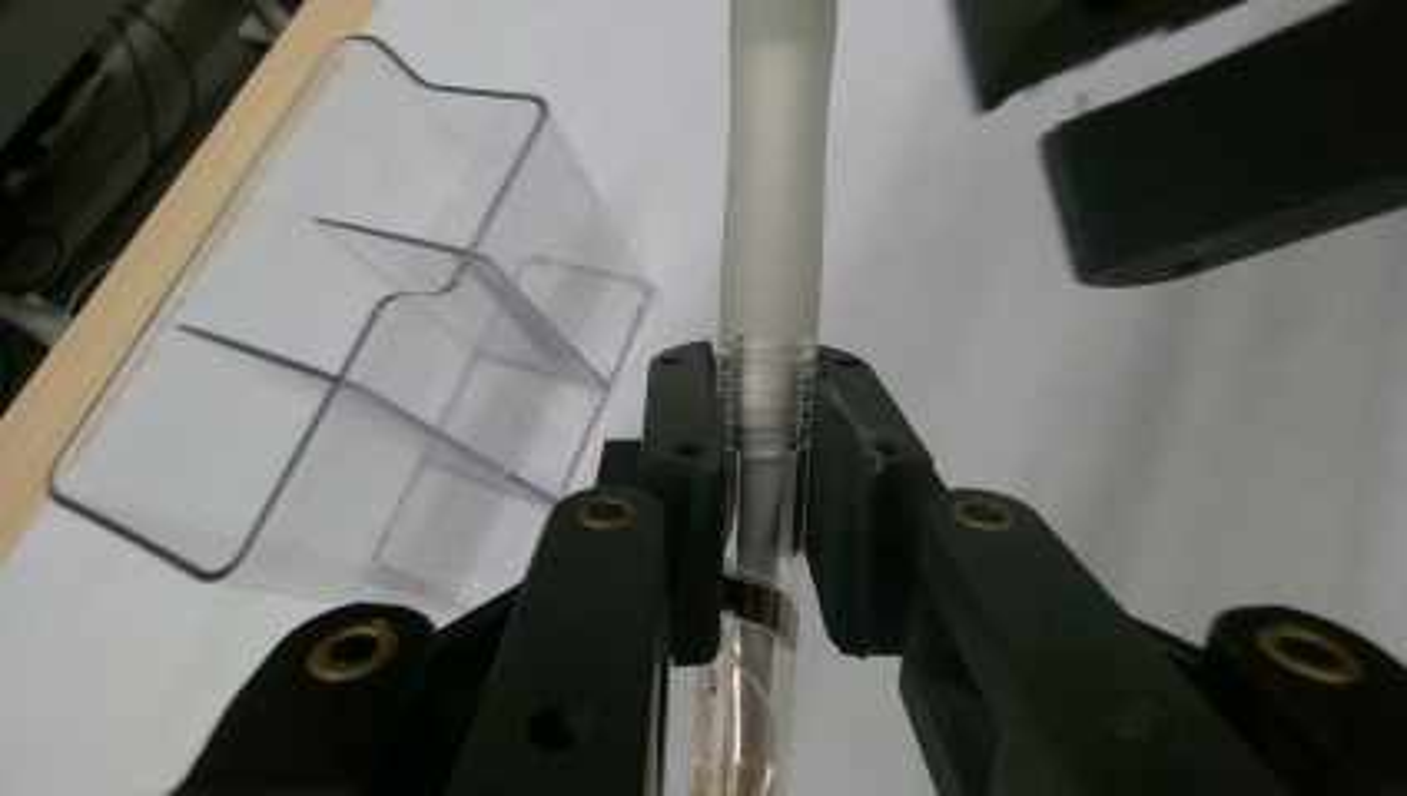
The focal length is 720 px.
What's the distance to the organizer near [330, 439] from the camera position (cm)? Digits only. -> 14.1
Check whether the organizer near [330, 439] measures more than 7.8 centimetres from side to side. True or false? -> True.
